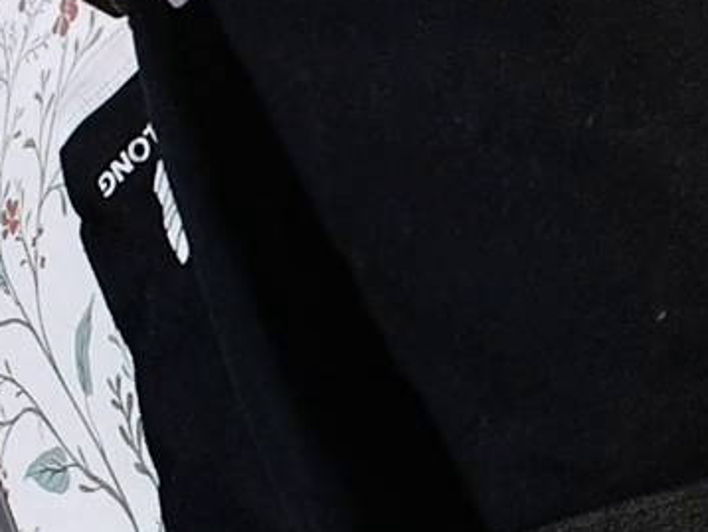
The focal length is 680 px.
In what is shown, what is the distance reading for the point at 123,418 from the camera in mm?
170

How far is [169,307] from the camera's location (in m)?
0.153

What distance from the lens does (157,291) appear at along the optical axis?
157mm

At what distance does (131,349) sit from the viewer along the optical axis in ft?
0.528

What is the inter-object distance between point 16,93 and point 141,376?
0.149 m

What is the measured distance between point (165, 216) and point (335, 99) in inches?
2.15

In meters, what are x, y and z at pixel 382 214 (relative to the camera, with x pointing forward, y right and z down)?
(0.120, 0.005, -0.009)

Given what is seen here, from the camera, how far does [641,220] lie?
0.091 meters

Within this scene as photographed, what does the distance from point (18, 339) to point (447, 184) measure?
170 millimetres

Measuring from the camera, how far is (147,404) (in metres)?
0.154

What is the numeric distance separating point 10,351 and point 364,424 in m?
0.165

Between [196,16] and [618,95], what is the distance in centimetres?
10.5

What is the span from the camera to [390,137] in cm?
12.0

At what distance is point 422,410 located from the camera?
0.363 ft

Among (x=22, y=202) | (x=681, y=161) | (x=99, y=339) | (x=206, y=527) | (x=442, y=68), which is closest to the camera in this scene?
(x=681, y=161)

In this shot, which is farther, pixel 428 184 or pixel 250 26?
pixel 250 26

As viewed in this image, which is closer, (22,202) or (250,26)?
(250,26)

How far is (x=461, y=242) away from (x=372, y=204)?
0.020 m

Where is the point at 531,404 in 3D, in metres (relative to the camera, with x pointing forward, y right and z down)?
(0.098, 0.027, 0.021)

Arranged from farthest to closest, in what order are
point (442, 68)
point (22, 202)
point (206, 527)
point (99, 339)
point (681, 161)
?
point (22, 202) > point (99, 339) > point (206, 527) > point (442, 68) > point (681, 161)

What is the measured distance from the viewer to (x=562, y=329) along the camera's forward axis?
97 mm

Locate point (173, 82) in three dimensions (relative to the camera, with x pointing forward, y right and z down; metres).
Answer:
(0.145, -0.041, -0.042)

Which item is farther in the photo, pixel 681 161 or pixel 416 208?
pixel 416 208
